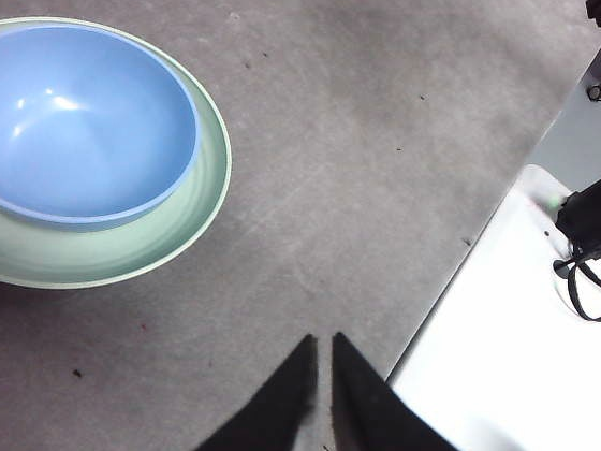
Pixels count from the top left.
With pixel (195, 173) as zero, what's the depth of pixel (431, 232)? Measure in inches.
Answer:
4.2 in.
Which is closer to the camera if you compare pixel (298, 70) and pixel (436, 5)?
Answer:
Pixel (298, 70).
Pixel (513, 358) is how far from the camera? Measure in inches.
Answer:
15.5 in.
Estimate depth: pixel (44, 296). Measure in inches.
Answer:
11.7 in.
